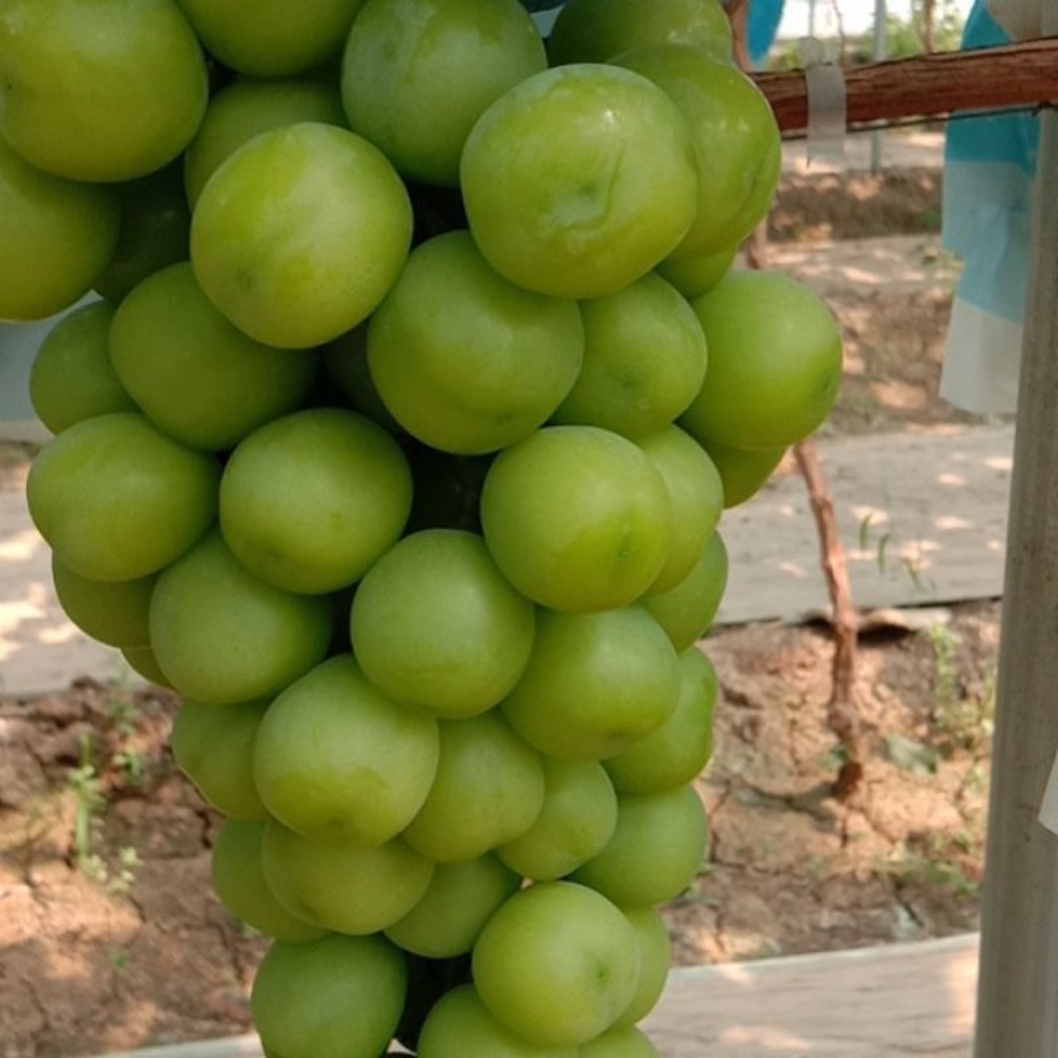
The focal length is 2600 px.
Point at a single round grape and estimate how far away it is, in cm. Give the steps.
Location: (579, 180)
Opposite edges: (482, 251), (677, 111)
Span in pixels = √((677 - 482)² + (251 - 111)²) = 240 px
True span ≈ 2.7 cm
Depth = focal length · true span / span in pixels = 2600 · 2.7 / 240 = 29.3 cm
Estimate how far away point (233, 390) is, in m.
0.308
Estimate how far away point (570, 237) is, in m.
0.291
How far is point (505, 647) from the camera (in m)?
0.305
